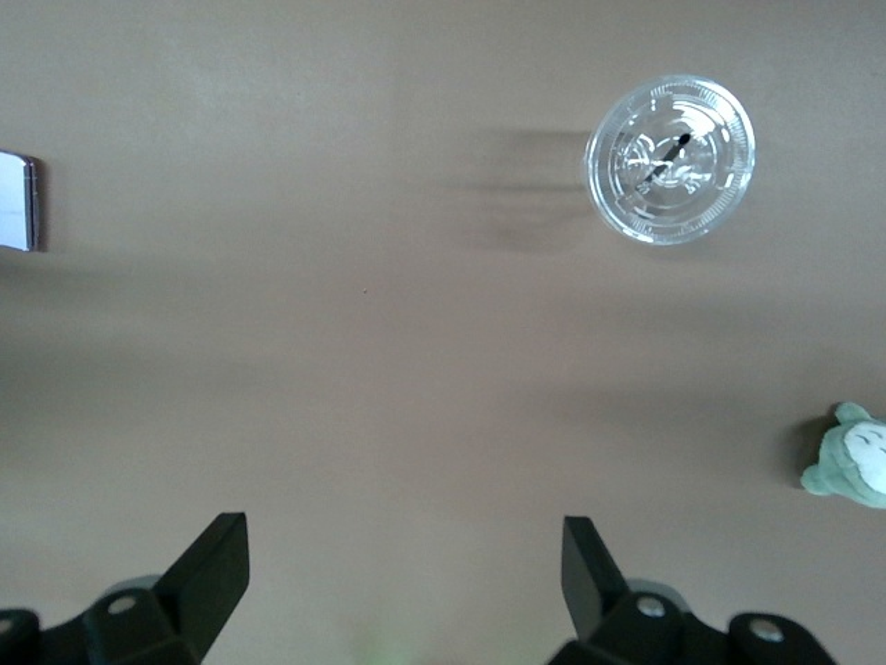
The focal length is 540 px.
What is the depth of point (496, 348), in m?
0.510
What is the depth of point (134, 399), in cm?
54.9
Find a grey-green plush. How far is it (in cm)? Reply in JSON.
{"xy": [857, 460], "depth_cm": 45.7}
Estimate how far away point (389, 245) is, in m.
0.488
